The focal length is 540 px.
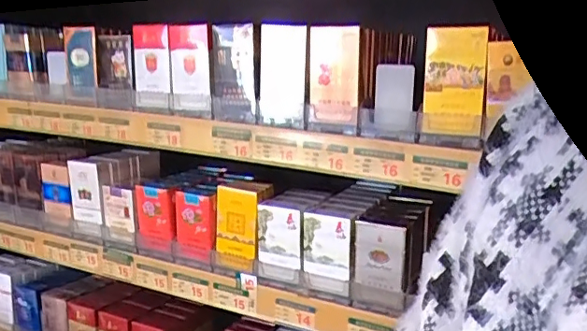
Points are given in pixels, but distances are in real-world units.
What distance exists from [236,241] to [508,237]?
0.454 m

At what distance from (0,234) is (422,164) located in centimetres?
67.2

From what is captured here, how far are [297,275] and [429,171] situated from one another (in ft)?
0.641

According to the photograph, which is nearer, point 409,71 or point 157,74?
point 409,71

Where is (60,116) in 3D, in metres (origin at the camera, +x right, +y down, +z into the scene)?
(-0.317, -0.067, 0.730)

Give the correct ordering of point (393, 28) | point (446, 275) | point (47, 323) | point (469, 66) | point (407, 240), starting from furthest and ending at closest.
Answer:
point (47, 323) → point (393, 28) → point (407, 240) → point (469, 66) → point (446, 275)

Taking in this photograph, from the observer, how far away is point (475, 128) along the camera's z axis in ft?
1.647

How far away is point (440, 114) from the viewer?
1.686 ft

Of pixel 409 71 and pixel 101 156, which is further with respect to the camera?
pixel 101 156

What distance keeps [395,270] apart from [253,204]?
0.590 feet

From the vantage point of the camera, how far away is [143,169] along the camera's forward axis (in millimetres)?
797

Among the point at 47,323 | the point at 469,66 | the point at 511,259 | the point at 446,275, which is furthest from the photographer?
the point at 47,323

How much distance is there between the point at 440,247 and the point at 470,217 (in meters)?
0.041

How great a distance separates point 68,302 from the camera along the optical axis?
2.650 feet

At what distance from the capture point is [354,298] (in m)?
0.582

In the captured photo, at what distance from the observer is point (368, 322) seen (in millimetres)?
575

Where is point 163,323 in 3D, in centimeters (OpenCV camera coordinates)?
(-18.1, 22.0, 74.7)

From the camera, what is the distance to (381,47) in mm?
598

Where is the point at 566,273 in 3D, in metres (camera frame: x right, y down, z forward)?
(0.110, 0.044, 0.217)

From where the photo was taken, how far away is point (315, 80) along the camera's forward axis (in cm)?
55.7

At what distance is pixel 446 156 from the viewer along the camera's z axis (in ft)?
1.668

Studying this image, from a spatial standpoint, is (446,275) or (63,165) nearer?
(446,275)

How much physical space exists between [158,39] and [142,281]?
32.0cm
